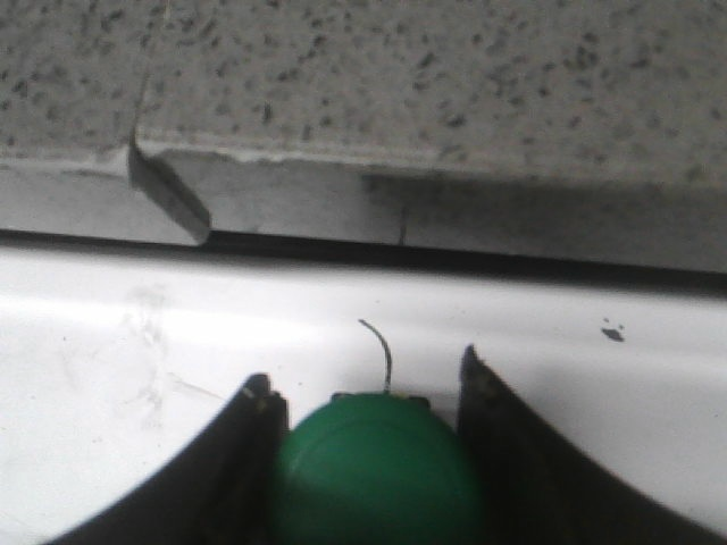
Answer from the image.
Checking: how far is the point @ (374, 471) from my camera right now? 9.1 centimetres
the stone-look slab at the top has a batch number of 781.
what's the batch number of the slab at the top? it's 781
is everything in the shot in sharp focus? no, the nearest parts at the bottom are quite blurry and the surfaces behind are clearer.
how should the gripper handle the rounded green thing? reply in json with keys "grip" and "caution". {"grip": "close both fingers evenly on its sides", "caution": "use light force at first, since its smooth rounded shape could slip"}
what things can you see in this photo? there's a rounded green object between dark gripper fingers, a thin dark curved strand, a white surface and a speckled grey slab with a chipped edge.
